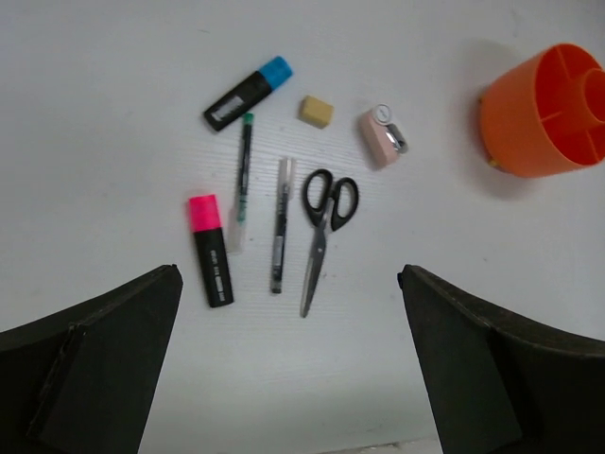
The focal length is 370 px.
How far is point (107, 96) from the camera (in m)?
0.33
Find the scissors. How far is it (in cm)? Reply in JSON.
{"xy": [321, 227], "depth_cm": 39.5}
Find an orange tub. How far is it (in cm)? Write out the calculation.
Position in the image: (529, 123)
Opposite edges: (540, 53), (540, 176)
Size in the image = 176 − 53 = 123 px
Real size ≈ 14.2 cm
Distance from the camera = focal length × real size / size in the image = 370 × 14.2 / 123 = 42.7 cm
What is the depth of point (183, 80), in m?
0.36
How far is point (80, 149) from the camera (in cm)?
32.1
